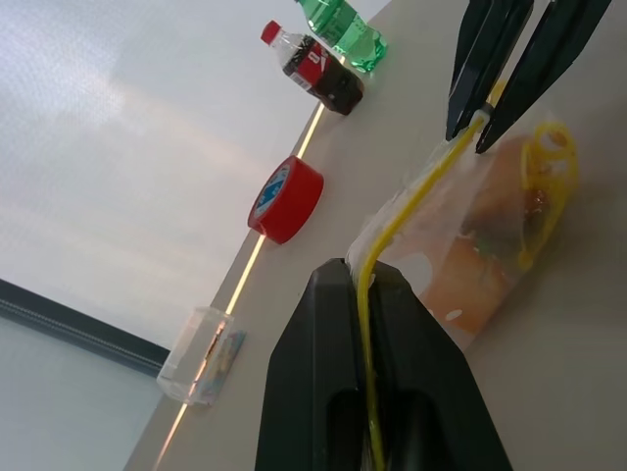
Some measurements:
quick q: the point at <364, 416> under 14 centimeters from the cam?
Yes

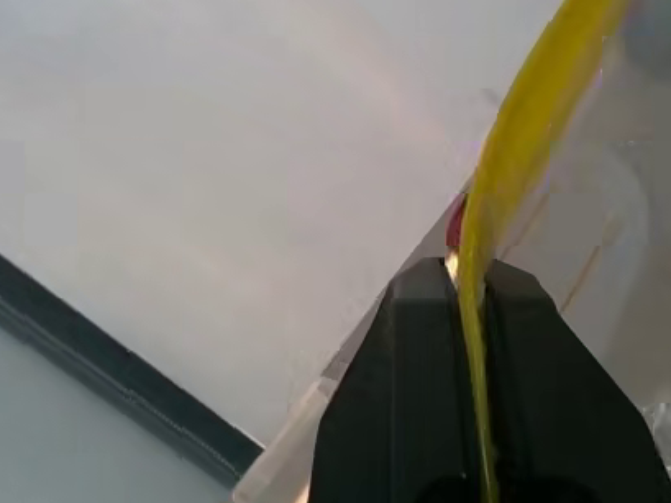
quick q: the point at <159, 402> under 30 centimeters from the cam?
No

